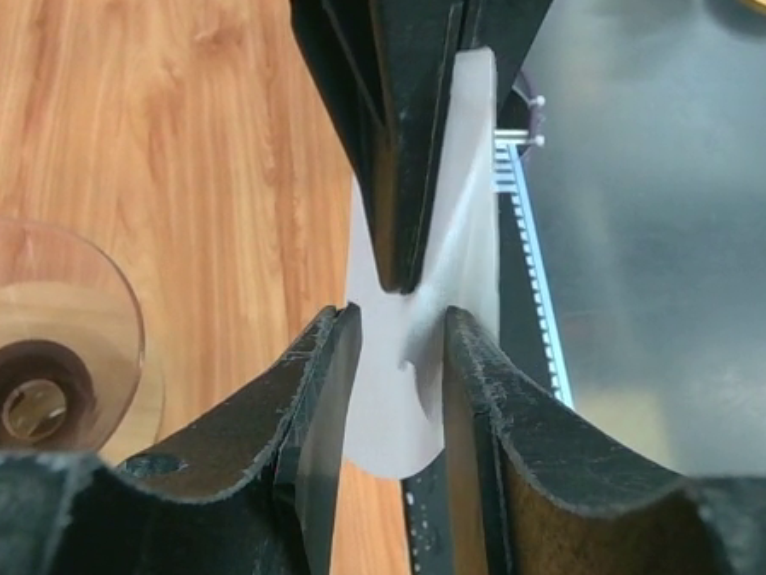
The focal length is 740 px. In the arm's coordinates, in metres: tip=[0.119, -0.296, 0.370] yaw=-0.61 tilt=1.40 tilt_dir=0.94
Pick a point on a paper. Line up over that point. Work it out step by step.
Paper: pixel (394, 412)
Spot straight below the gripper: (368, 387)
Error right in the picture ≈ 0.007 m
Error up in the picture ≈ -0.006 m
Picture right, in the arm's axes = (cos(yaw), sin(yaw)) = (cos(-0.61), sin(-0.61)) = (0.820, -0.573)
Picture up, in the arm's axes = (-sin(yaw), cos(yaw)) = (0.573, 0.820)
Move = error right × picture right + error up × picture up = 0.007 × (0.820, -0.573) + (-0.006) × (0.573, 0.820) = (0.002, -0.009) m
Goal = tip + move = (0.119, -0.296) + (0.002, -0.009) = (0.121, -0.305) m
Distance to move = √(0.002² + (-0.009)²) = 0.009 m
Lined up before moving (within 0.02 m)? 0.009 < 0.02, so yes
